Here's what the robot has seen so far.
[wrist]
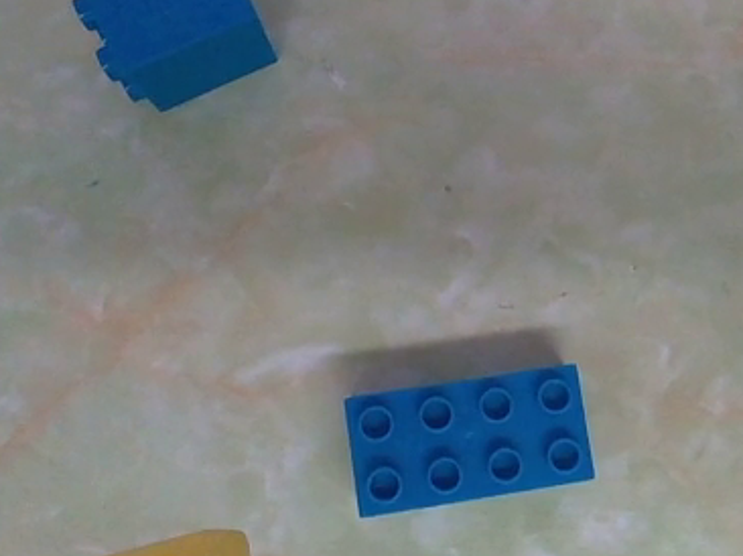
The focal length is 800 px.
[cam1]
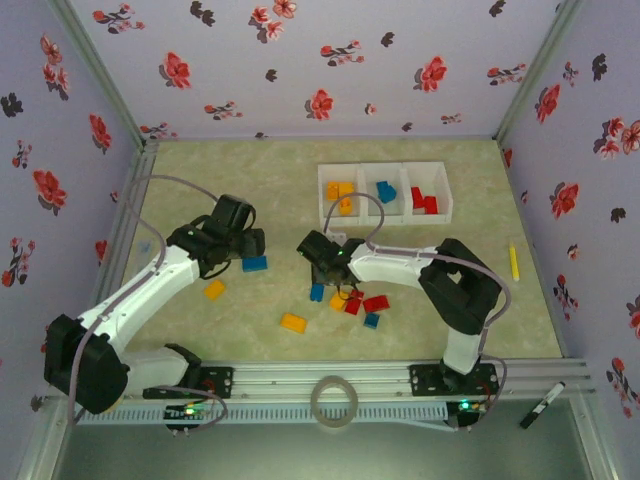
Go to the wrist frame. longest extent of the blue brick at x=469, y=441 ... 6.4 cm
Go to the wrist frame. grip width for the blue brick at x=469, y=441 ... 3.1 cm
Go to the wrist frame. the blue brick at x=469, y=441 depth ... 21.4 cm
